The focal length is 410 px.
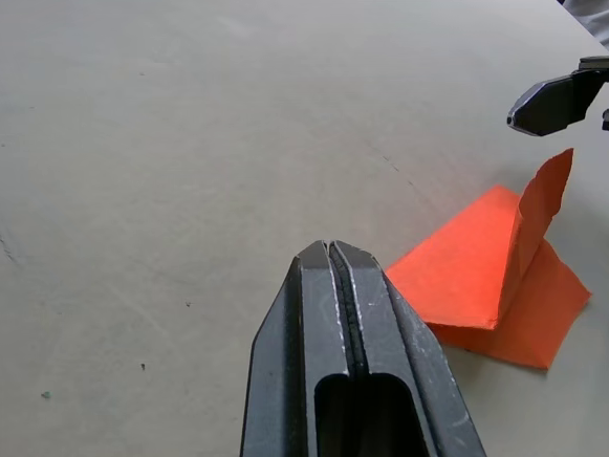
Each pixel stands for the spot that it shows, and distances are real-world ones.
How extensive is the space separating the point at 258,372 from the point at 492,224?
0.176 meters

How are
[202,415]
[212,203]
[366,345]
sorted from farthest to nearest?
[212,203], [202,415], [366,345]

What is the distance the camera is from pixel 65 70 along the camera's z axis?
0.143 metres

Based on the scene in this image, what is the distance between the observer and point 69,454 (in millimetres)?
90

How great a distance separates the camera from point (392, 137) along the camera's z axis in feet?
0.718

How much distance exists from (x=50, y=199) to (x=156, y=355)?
5.5 cm

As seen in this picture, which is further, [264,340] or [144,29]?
[144,29]

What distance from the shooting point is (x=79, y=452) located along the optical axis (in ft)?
0.298

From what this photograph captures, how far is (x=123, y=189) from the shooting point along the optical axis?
130 millimetres

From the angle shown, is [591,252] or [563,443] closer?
[563,443]

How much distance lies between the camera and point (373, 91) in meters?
0.235

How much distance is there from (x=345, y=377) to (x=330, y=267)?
0.077 ft

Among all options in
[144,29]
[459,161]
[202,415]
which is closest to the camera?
[202,415]

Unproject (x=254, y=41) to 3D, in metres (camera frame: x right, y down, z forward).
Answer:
(-0.025, -0.094, 0.207)

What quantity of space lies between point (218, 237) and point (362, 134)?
105 mm

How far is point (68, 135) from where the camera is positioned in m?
0.131

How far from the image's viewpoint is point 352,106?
0.715 ft

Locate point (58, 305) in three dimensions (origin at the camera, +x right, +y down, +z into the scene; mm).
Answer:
(-63, 20, 104)

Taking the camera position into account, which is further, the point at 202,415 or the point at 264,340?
the point at 202,415

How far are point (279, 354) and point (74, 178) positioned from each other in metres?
0.096

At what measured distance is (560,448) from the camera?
0.153 meters

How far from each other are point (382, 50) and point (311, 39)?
2.20 inches

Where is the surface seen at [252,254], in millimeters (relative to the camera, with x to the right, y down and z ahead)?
(-18, 9, 139)
